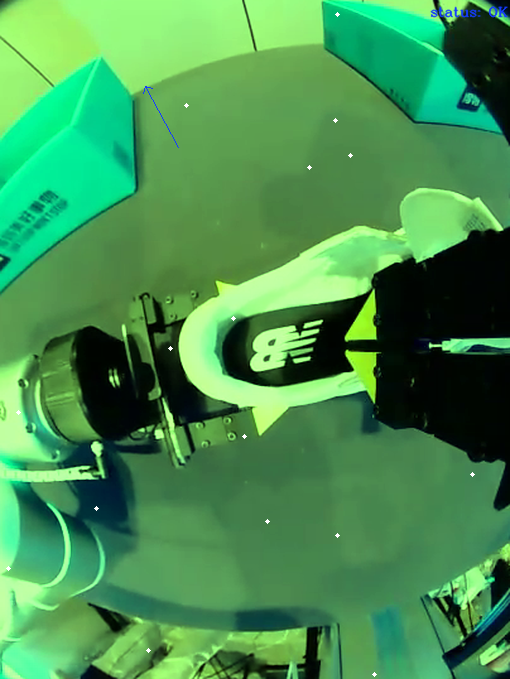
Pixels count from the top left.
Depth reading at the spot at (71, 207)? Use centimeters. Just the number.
25
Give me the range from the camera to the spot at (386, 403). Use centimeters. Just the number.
7
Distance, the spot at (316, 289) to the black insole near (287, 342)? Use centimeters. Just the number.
4
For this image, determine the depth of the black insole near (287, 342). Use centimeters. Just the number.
20
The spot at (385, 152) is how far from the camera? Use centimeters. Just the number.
24
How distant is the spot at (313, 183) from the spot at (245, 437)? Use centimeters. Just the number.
26
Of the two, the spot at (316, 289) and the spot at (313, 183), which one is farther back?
spot at (313, 183)
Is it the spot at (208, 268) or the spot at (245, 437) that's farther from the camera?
spot at (208, 268)
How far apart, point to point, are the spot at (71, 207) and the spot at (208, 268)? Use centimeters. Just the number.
22
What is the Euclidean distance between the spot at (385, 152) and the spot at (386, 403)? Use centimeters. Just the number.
32
